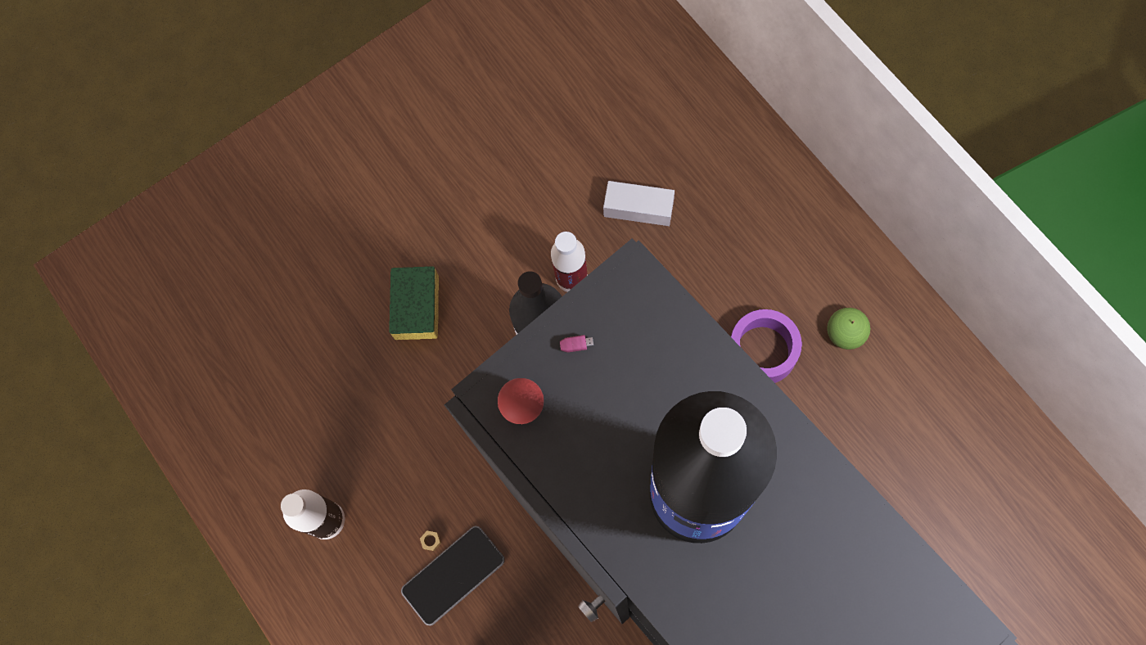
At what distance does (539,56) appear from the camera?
6.067 ft

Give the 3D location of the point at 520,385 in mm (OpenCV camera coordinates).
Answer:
(-48, 58, 1034)

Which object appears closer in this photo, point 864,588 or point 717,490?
point 717,490

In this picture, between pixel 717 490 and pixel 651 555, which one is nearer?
pixel 717 490

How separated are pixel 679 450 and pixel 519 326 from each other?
0.753m

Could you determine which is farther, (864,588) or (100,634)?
(100,634)

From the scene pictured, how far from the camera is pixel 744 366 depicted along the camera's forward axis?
1.070m

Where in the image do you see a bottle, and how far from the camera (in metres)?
(710,465), 0.766 metres

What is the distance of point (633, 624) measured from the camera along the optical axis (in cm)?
159.0

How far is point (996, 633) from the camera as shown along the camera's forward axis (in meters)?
0.990

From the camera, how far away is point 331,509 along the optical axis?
158.0cm

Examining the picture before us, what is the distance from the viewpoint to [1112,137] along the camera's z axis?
2.177 metres

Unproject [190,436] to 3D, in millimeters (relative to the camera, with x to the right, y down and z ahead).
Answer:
(-574, 171, 1700)

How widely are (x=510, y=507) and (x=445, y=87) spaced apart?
0.690 meters

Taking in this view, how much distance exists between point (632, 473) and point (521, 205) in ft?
2.660

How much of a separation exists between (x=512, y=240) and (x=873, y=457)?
24.89 inches

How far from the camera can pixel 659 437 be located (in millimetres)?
815

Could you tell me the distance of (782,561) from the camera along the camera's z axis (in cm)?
101.7
